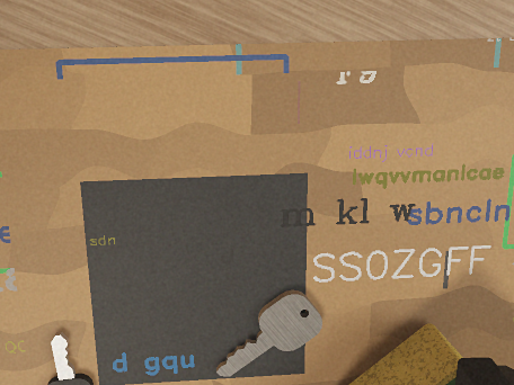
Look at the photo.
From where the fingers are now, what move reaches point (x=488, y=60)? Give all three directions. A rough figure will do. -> To bring the fingertips to point (x=488, y=60), the gripper must move 115 mm right, 52 mm up and 127 mm forward.
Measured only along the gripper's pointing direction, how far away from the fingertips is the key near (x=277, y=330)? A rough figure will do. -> Moving straight along its axis, the tool tip reaches the level of the key near (x=277, y=330) after 121 mm.
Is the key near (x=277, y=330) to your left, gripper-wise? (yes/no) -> no
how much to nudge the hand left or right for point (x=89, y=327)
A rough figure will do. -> The left-right offset of point (x=89, y=327) with respect to the end effector is 50 mm left.
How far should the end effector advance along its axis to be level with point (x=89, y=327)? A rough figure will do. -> Looking down the gripper's axis, the fingertips are behind point (x=89, y=327) by 120 mm.
